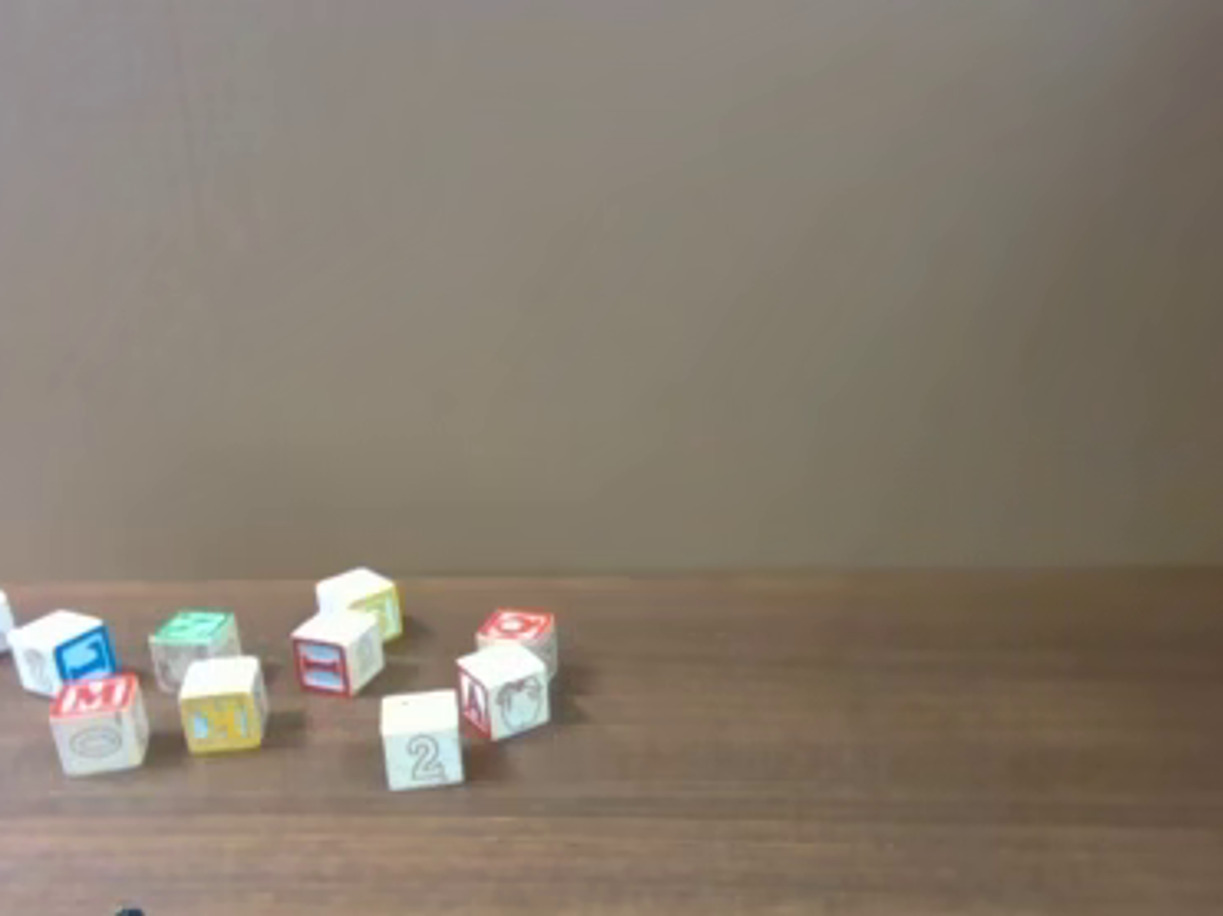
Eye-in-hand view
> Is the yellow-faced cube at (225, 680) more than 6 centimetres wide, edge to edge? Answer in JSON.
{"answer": false}
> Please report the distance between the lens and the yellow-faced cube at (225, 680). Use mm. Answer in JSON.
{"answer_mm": 461}
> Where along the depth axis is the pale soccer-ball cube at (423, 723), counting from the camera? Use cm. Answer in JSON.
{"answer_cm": 43.2}
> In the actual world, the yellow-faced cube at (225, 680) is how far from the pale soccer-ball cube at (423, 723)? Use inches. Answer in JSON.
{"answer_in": 3.9}
